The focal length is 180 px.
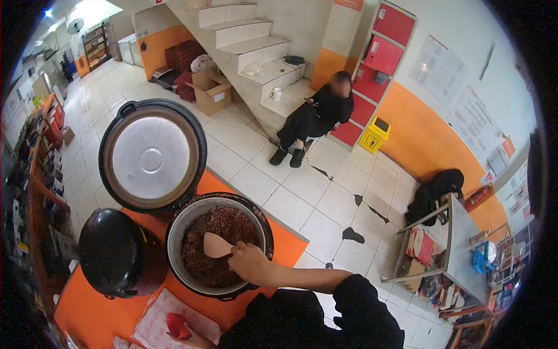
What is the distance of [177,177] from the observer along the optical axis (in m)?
0.394

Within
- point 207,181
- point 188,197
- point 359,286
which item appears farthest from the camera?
point 207,181

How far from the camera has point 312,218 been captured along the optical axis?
5.063 feet

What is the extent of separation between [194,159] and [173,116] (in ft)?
0.379

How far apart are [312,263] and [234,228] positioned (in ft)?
3.753

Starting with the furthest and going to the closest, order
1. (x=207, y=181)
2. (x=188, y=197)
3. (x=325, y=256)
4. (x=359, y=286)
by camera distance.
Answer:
(x=325, y=256), (x=207, y=181), (x=188, y=197), (x=359, y=286)

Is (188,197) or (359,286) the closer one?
(359,286)

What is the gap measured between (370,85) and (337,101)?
1.277ft

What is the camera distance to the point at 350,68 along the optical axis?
4.735 ft

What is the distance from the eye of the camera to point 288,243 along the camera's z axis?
567 mm

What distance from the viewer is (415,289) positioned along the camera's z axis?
3.302 ft

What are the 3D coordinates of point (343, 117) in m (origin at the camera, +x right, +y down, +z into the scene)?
(0.701, -0.530, 1.525)

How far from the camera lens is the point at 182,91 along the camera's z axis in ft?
6.720

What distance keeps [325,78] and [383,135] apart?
1053mm

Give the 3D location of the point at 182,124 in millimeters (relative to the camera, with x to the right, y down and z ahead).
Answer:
(-195, -110, 360)

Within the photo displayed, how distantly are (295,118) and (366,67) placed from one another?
2.773ft

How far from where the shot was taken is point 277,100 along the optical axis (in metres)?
1.693

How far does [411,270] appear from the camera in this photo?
1070mm

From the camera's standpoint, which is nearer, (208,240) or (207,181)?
(208,240)

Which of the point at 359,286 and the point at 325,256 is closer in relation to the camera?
the point at 359,286

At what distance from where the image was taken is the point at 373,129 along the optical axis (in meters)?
1.796

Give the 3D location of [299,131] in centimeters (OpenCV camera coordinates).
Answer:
(28.5, -39.1, 159.9)

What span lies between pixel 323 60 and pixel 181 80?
6.032ft
